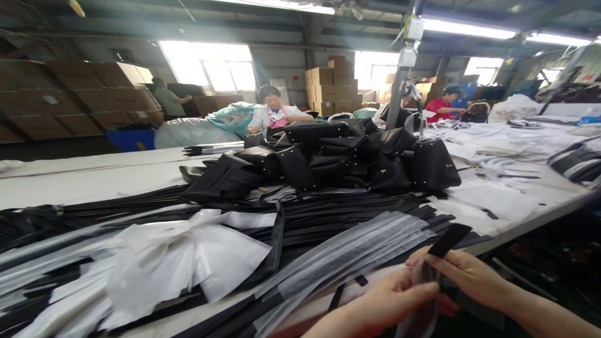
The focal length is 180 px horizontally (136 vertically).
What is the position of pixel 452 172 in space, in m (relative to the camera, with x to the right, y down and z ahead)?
(0.622, 0.014, 0.624)

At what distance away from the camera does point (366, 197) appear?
68.3 cm

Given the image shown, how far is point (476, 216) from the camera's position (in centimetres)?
52.3

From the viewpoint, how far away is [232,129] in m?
2.792

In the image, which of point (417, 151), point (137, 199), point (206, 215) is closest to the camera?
point (206, 215)

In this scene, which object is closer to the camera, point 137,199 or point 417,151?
point 417,151

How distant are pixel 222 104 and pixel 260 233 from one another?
476.2 centimetres

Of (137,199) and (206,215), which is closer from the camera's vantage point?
(206,215)

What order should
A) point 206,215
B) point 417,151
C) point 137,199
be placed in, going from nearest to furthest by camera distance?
point 206,215 → point 417,151 → point 137,199

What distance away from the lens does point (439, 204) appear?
0.600 m

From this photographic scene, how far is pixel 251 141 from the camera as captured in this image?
3.551 feet

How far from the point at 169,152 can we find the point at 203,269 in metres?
1.469

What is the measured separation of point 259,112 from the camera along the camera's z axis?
1819mm

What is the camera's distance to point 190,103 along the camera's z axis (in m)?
3.922

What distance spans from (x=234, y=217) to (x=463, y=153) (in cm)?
127.4

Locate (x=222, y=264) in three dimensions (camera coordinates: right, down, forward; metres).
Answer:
(-0.182, 0.305, 0.453)

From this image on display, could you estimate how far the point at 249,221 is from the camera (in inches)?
22.31

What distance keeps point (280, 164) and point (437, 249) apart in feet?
2.217

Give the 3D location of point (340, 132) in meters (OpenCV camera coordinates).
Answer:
(0.178, -0.208, 0.757)

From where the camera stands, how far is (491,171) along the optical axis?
0.767 meters

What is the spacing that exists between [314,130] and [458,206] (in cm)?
71.4

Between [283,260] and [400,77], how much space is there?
1204mm
